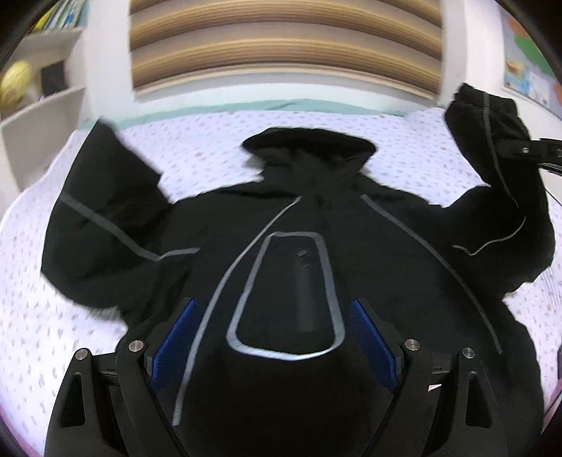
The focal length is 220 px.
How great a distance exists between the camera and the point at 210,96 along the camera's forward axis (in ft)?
2.247

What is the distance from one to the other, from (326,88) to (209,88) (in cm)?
44.7

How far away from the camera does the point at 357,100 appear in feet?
2.278

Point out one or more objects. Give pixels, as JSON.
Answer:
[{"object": "large black hooded jacket", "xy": [299, 218]}, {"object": "wall map", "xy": [527, 70]}, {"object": "bed", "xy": [197, 162]}, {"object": "lifted sleeve", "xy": [492, 148]}, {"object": "striped wooden panel", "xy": [281, 46]}]

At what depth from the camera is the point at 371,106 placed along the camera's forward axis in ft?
2.322

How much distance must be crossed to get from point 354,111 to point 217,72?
1.769 ft

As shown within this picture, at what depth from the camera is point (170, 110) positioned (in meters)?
0.703

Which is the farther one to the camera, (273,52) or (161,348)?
(273,52)

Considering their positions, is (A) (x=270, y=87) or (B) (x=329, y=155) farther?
(A) (x=270, y=87)

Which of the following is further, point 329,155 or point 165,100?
point 165,100

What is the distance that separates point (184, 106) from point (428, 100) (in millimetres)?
1053

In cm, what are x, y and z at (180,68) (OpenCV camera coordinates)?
(-37.0, -64.1, 56.4)

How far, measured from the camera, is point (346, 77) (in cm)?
62.6

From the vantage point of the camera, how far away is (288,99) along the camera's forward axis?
705 millimetres

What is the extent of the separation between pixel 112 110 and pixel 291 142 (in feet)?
3.003

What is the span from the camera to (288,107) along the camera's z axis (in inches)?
27.62

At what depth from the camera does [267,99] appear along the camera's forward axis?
706mm

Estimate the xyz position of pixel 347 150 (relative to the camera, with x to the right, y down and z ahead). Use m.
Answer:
(0.149, -0.191, 0.429)
